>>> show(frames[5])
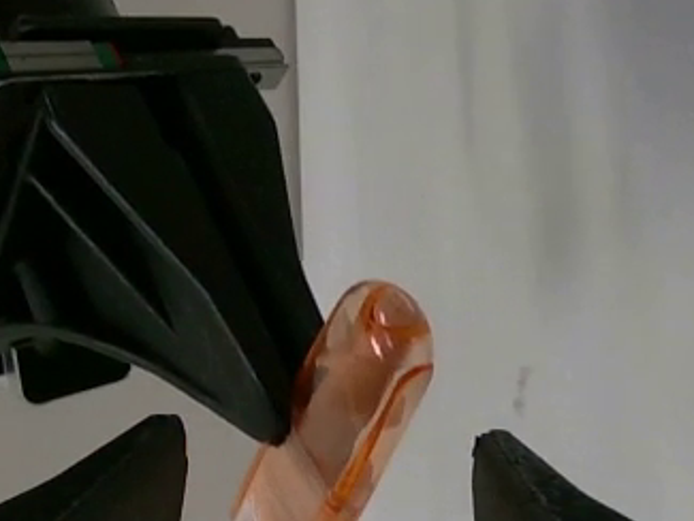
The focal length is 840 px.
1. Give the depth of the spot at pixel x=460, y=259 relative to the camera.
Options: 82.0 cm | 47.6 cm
47.6 cm
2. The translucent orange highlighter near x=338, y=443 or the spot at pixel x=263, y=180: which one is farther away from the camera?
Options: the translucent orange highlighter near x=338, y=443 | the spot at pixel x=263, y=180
the spot at pixel x=263, y=180
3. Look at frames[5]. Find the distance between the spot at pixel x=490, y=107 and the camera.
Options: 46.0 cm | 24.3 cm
46.0 cm
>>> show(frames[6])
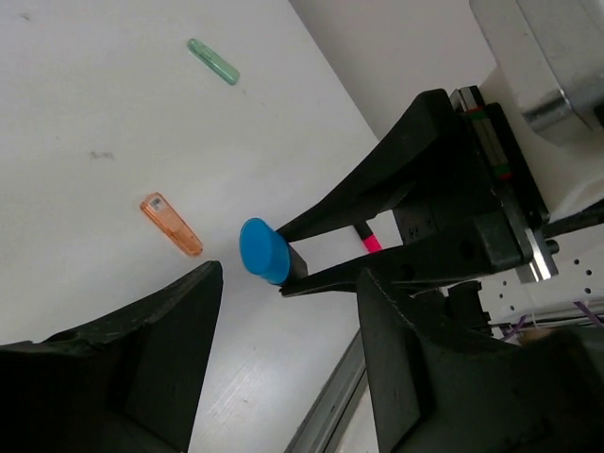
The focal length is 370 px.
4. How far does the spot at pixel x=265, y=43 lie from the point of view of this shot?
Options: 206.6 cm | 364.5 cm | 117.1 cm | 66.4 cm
66.4 cm
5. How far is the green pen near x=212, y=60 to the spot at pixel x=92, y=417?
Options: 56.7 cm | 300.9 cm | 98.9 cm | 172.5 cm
56.7 cm
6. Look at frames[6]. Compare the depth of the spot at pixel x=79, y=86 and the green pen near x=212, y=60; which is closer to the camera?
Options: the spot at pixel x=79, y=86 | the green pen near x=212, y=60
the spot at pixel x=79, y=86
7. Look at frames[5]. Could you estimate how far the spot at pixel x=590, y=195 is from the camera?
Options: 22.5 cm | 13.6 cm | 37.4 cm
37.4 cm
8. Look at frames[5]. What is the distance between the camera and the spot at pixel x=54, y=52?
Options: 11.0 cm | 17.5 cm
17.5 cm
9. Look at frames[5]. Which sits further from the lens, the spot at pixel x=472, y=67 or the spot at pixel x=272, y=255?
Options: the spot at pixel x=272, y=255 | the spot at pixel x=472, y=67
the spot at pixel x=472, y=67
